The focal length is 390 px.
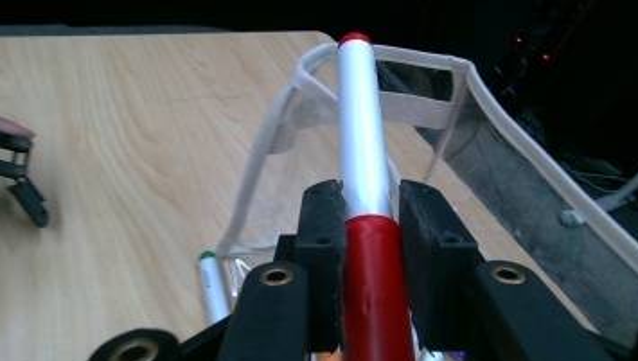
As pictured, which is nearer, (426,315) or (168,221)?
(426,315)

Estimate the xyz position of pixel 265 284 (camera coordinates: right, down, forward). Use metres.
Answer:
(-0.009, 0.018, 0.066)

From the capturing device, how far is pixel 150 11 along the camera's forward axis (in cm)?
120.4

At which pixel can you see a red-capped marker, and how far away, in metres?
(362, 193), 0.109 metres

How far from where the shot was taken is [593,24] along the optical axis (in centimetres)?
160.9

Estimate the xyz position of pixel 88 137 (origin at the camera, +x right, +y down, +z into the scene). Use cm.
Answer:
(-23.9, -4.5, 41.7)

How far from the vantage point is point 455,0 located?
55.51 inches

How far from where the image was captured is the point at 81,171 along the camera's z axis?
1.267ft

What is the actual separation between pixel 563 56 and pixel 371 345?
2.110 meters

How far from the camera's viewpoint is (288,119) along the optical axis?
235mm

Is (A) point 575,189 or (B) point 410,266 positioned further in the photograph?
(A) point 575,189

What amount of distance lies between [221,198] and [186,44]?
0.952ft

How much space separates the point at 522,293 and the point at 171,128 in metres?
0.447

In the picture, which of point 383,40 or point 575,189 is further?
point 383,40

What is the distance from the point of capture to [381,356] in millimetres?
79

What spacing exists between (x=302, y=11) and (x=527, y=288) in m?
1.582

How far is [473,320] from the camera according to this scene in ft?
0.225

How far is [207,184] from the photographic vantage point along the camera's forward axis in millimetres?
411
